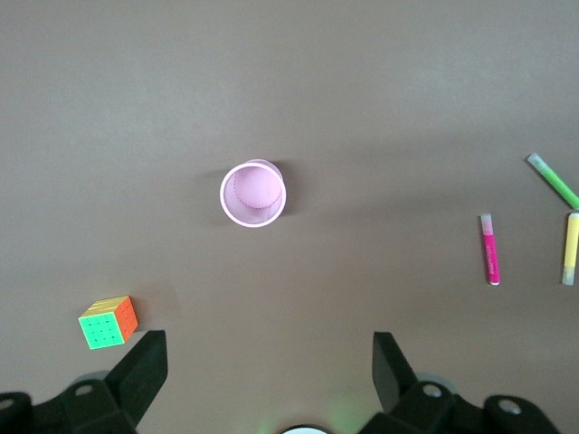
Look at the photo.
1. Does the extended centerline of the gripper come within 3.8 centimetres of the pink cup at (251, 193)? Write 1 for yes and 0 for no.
0
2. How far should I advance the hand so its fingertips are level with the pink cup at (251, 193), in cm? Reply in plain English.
That'd be 41.2 centimetres.
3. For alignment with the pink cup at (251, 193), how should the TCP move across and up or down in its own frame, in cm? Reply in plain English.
Move 5.6 centimetres to the left and 7.0 centimetres up.
